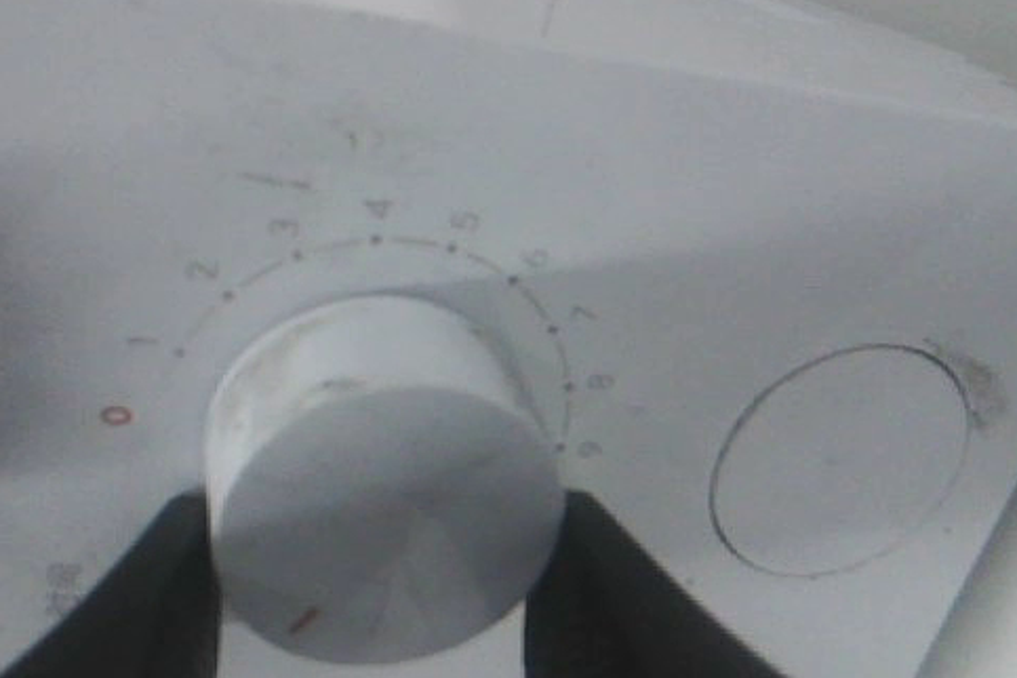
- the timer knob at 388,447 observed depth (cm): 10.2
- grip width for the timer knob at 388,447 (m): 0.035
